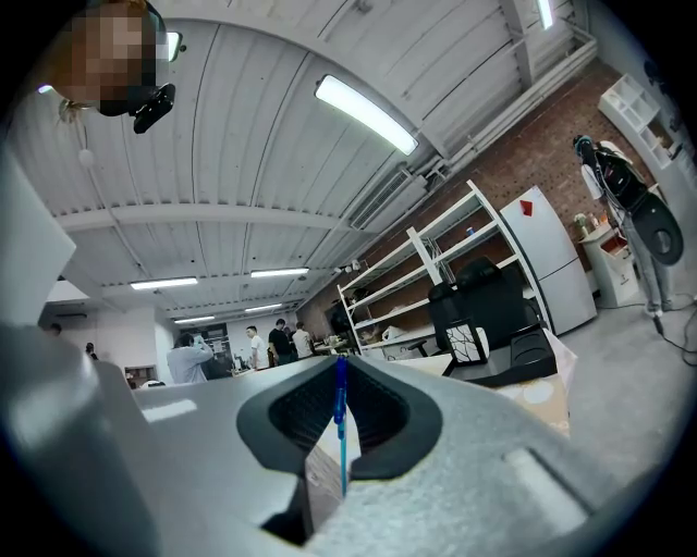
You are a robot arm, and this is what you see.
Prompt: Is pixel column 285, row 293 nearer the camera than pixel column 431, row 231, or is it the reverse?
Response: pixel column 431, row 231

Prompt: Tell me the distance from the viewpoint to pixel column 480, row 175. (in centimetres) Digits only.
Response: 181

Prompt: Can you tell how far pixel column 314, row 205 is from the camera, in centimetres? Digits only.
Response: 240

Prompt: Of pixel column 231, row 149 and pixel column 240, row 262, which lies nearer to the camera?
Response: pixel column 231, row 149

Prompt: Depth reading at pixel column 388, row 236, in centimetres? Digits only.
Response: 324

